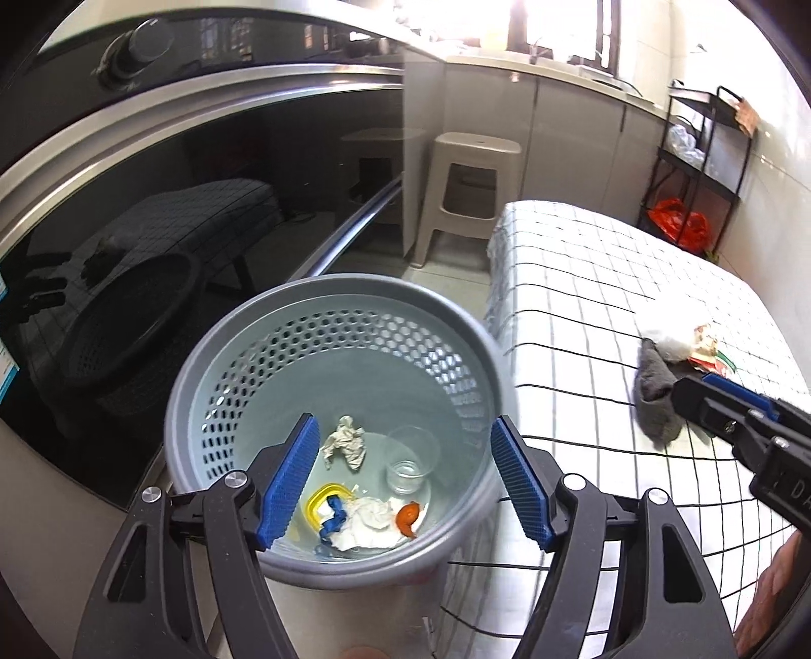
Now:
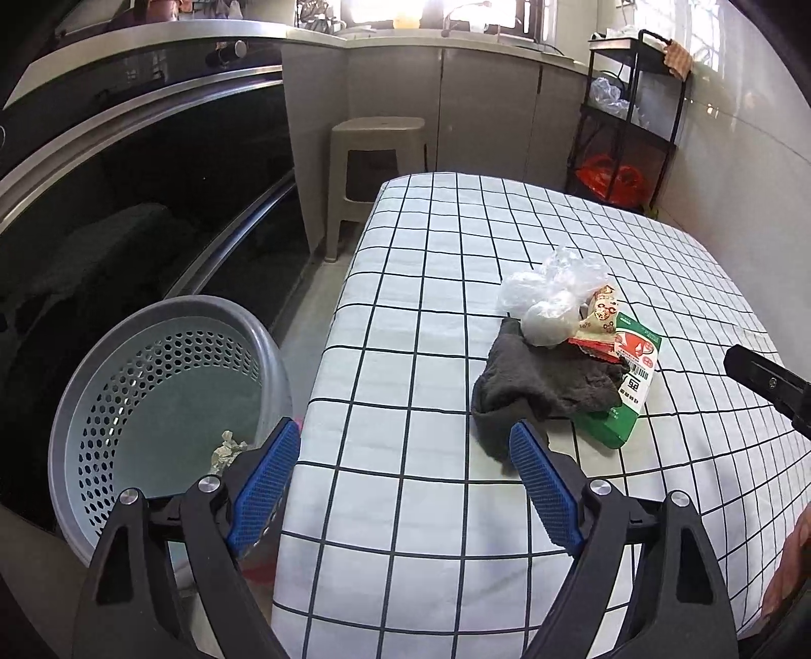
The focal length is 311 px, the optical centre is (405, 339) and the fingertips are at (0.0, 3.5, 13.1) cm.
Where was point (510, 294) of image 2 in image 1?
[643, 320]
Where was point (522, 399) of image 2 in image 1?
[669, 394]
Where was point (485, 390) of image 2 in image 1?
[647, 386]
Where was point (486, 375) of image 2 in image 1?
[645, 376]
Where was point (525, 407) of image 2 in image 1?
[669, 400]
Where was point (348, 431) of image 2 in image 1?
[556, 412]
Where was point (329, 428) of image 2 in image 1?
[542, 409]
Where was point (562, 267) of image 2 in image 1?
[680, 305]
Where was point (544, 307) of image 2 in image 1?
[676, 333]
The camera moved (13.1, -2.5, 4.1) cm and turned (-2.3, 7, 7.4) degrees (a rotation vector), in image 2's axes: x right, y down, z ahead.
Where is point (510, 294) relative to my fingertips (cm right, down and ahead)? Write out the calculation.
Match in image 1: (643, 320)
Lens distortion: too large to triangulate
Estimated depth ~ 23.8 cm
Right of the camera ~ 8.4 cm
Down from the camera ~ -3.6 cm
Offset = (right, down, depth) - fingertips = (8.4, -3.6, 23.8) - (0.0, 3.5, 13.1) = (8.4, -7.1, 10.7) cm
Is that point where the fingertips would close? no
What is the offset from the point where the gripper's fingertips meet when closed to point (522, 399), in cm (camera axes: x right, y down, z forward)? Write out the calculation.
Match in image 1: (669, 394)
Lens distortion: too large to triangulate
Estimated depth ~ 16.9 cm
Right of the camera ~ 6.7 cm
Down from the camera ~ 3.5 cm
Offset = (right, down, depth) - fingertips = (6.7, 3.5, 16.9) - (0.0, 3.5, 13.1) = (6.7, 0.0, 3.8) cm
Is that point where the fingertips would close? no
